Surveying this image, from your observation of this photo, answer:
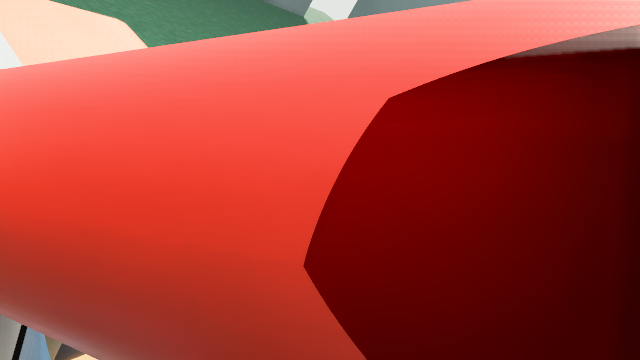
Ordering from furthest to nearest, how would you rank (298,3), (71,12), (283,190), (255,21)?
(298,3)
(255,21)
(71,12)
(283,190)

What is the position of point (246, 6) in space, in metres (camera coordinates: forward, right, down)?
(5.978, -0.777, -1.834)

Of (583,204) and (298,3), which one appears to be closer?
(583,204)

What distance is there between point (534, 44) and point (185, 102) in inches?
0.62

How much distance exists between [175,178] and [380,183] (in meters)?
0.012

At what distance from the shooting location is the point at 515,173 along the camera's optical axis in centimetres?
2.7

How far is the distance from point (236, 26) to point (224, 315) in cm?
524.3

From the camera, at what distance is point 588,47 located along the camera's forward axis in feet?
0.089

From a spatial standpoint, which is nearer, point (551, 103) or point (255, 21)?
point (551, 103)

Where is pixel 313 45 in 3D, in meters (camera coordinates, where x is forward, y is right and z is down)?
(0.026, 0.000, -0.006)

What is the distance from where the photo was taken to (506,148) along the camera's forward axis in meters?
0.028

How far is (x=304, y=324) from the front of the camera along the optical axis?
0.020 meters

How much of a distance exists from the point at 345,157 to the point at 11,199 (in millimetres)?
24

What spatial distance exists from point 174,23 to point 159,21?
16.4 centimetres

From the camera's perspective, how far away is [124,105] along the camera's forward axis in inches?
1.17

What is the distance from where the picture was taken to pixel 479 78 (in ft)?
0.097

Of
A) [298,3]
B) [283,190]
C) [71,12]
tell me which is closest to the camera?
[283,190]

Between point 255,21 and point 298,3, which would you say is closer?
point 255,21

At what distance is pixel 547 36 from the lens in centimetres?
1.8

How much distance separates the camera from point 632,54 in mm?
26

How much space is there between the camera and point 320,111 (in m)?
0.021

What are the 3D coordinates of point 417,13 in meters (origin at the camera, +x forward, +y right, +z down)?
(0.024, 0.004, -0.007)

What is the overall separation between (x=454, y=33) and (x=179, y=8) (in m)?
4.853
